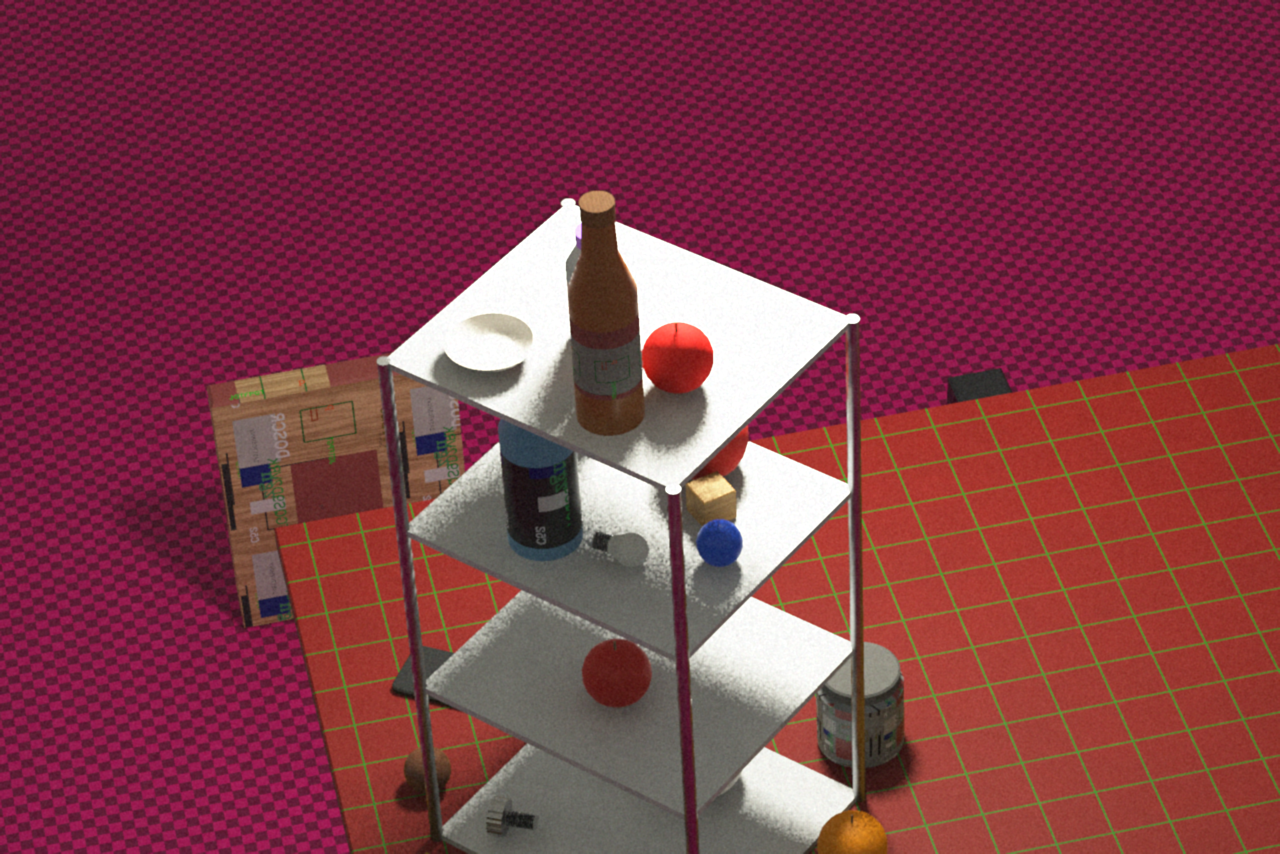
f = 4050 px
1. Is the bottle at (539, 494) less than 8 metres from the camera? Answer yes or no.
yes
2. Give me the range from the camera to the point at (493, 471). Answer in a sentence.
The distance from the camera to the point at (493, 471) is 3.78 metres.
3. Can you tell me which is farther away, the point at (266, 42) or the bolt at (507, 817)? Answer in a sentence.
Depth comparison of the point at (266, 42) and the bolt at (507, 817): the farther is the point at (266, 42).
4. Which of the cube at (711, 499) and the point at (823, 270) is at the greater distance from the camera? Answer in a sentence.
Of the pair the cube at (711, 499) and the point at (823, 270), the one farther out is the point at (823, 270).
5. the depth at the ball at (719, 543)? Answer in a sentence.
The camera depth at the ball at (719, 543) is 3.63 metres.
